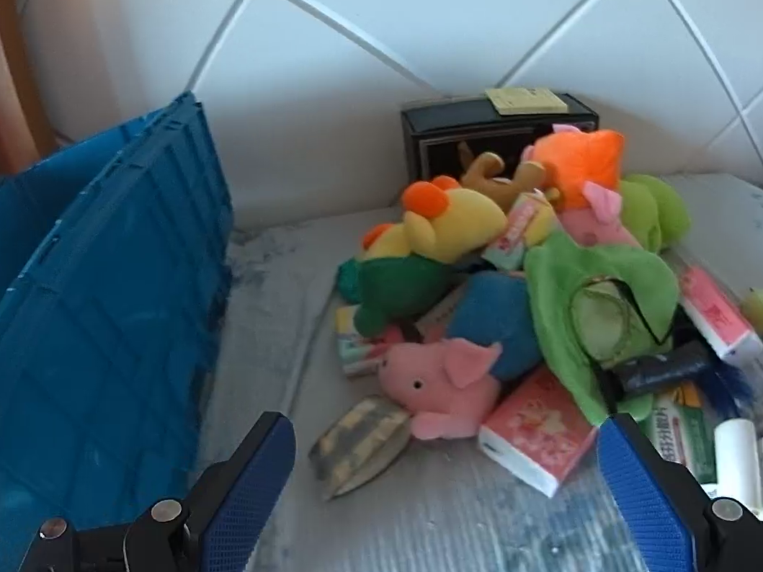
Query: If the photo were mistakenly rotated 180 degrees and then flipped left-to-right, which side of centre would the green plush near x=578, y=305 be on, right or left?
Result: right
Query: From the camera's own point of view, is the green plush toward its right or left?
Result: right
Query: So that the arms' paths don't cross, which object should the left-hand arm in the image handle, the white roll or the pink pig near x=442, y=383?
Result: the pink pig
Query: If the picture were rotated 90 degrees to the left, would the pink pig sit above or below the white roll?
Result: below
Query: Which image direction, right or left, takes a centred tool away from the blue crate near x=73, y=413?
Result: right
